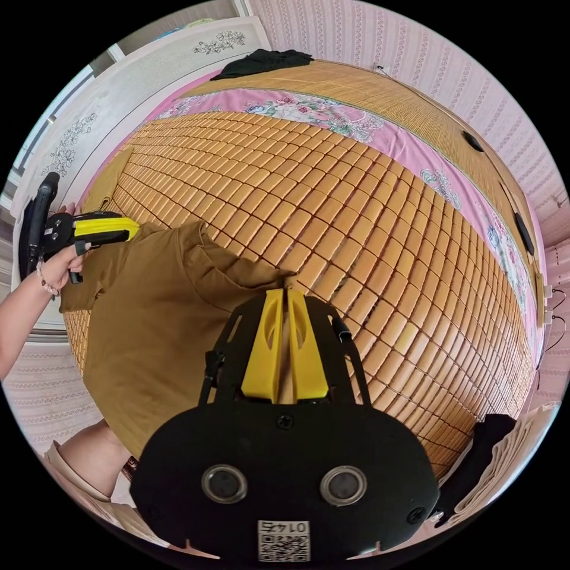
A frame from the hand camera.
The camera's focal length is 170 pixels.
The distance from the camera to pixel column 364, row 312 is one hundred fifty-nine millimetres.
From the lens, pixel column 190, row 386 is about one hundred sixty-five millimetres away.
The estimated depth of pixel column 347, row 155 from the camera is one hundred ninety-one millimetres.
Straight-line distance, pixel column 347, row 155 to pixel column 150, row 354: four hundred one millimetres.
